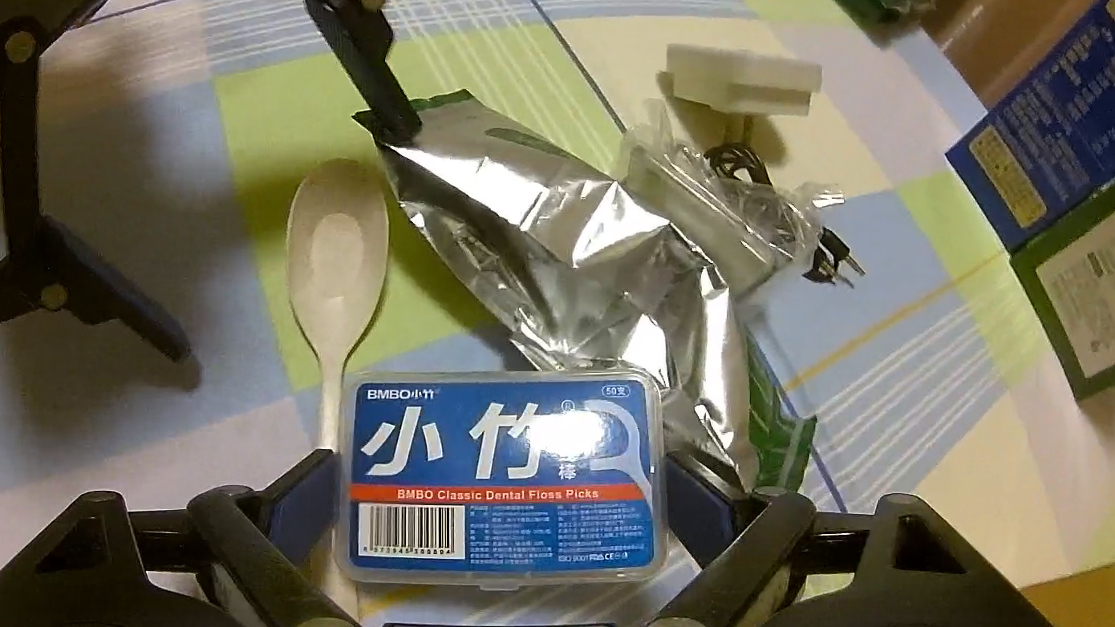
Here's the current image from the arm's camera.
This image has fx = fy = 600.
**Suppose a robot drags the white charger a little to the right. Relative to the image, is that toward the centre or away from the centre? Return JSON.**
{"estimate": "away from the centre"}

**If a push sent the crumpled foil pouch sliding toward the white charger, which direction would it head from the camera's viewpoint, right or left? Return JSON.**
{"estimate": "right"}

